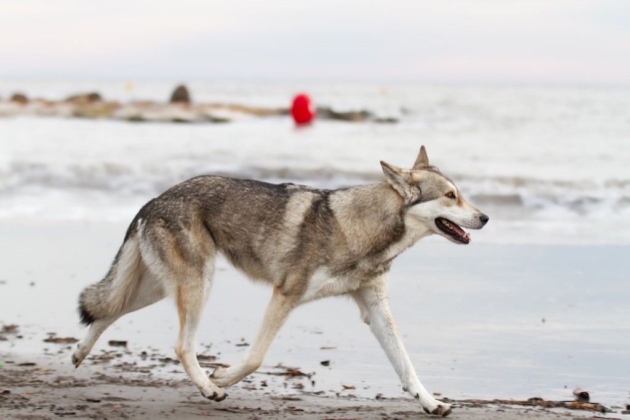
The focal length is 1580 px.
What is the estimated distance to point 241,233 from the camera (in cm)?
992

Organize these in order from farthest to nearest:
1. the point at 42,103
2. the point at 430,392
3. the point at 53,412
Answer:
the point at 42,103, the point at 430,392, the point at 53,412

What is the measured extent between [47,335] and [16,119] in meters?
56.2

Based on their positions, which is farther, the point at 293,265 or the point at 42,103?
the point at 42,103

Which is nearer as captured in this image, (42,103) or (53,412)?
(53,412)

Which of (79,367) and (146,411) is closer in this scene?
(146,411)

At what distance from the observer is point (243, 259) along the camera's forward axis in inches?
394

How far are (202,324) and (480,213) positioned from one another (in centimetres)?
398

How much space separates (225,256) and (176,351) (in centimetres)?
82

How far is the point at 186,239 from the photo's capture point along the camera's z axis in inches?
382

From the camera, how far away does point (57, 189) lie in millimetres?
28953

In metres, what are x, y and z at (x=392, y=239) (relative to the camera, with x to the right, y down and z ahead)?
(0.47, 0.18, 9.57)

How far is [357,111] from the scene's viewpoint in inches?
2790

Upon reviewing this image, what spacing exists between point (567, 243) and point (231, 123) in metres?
46.0

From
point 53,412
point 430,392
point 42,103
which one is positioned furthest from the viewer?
point 42,103

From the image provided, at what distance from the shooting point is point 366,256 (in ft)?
31.2

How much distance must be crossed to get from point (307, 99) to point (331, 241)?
63285mm

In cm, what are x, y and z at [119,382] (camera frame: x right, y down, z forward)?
(-122, 108, 983)

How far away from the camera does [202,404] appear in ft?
30.6

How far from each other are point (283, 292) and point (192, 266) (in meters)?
0.63

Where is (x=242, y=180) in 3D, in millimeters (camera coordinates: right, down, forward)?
(-483, -198, 10445)

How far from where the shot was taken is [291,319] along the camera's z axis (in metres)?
13.0

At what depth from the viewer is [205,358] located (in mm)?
11117
